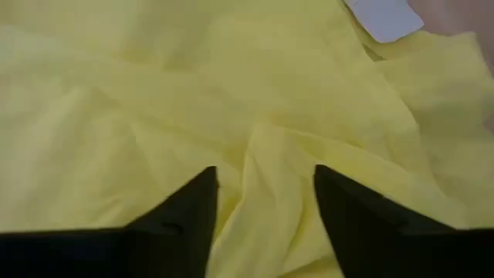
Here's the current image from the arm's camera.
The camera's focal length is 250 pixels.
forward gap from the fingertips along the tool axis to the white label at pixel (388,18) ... 8 cm
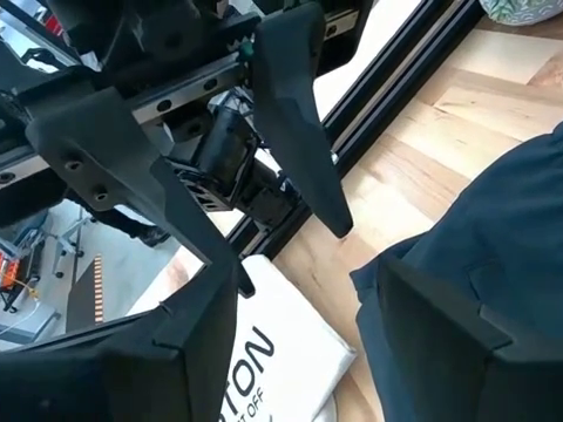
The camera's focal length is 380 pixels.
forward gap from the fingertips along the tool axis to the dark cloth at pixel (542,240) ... 7 cm
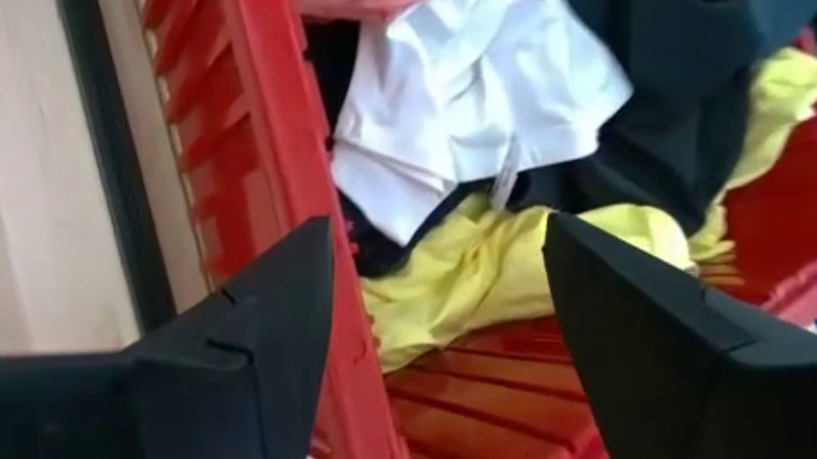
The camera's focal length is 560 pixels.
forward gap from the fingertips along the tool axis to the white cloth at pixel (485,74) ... 26 cm
